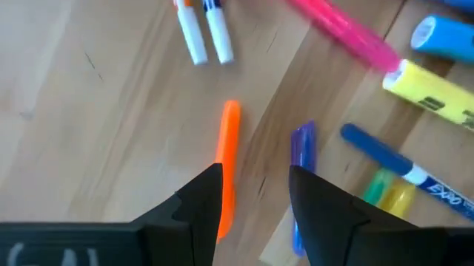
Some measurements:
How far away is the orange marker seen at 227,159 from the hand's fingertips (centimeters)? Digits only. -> 4.3
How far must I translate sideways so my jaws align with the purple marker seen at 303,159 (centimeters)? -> right by 2.9
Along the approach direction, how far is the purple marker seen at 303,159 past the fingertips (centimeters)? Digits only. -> 3.7
